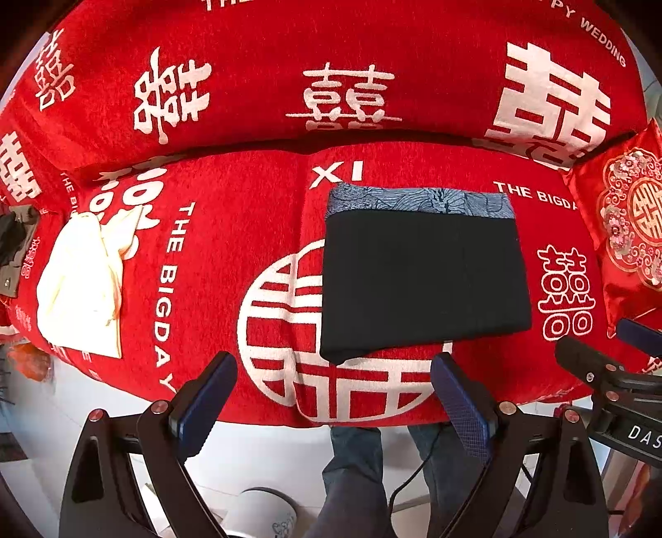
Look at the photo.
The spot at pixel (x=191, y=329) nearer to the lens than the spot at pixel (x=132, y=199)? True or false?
true

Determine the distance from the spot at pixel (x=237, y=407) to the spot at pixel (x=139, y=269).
approx. 30.6 cm

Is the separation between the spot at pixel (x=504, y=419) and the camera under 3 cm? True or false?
false

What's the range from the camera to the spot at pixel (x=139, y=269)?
approx. 37.6 cm

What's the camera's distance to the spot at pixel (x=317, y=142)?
approx. 45.6 cm

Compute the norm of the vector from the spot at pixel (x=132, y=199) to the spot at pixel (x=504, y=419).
approx. 68.5 cm

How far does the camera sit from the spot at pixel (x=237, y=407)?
approx. 34.8 cm

